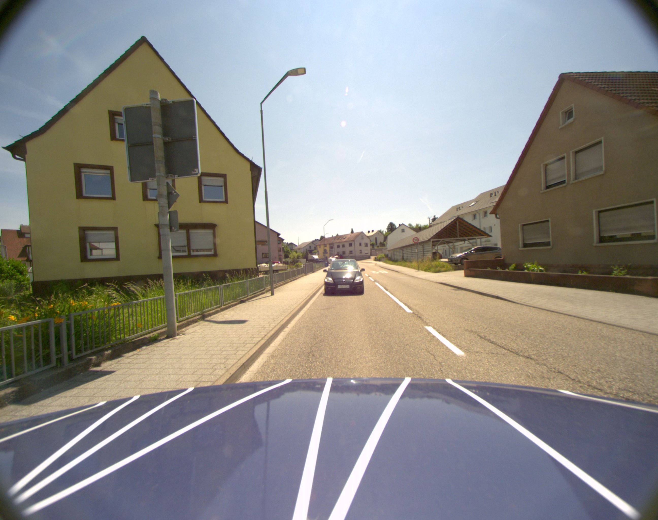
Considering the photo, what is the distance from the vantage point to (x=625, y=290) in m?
6.98

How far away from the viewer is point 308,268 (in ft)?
83.3

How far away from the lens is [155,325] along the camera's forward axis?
4.86 meters

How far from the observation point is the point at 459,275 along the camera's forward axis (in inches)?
657

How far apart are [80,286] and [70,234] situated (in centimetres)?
252

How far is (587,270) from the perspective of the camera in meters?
9.69

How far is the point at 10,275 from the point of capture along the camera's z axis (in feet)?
45.0

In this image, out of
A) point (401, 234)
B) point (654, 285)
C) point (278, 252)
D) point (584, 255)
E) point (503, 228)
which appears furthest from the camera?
point (401, 234)

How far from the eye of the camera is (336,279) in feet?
35.7

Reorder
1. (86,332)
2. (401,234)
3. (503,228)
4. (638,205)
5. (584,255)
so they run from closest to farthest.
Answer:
(86,332)
(638,205)
(584,255)
(503,228)
(401,234)

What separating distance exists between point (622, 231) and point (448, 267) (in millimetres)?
10932

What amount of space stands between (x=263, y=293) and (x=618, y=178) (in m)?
14.6

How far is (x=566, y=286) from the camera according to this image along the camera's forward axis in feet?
28.2

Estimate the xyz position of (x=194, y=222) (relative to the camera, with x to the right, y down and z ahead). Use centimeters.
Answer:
(-701, -209, 1189)

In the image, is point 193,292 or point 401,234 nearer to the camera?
point 193,292

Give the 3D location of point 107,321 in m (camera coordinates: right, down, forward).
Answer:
(-3.83, 1.01, 3.98)

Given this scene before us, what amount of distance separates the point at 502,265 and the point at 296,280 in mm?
13639

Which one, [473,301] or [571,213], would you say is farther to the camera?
[571,213]

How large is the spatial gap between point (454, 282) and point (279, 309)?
10.1 m

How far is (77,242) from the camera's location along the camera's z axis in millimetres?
10377

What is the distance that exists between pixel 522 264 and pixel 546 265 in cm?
132

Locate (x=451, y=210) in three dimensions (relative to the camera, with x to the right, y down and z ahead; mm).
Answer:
(28930, -12428, 55061)

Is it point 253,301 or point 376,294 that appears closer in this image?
point 253,301
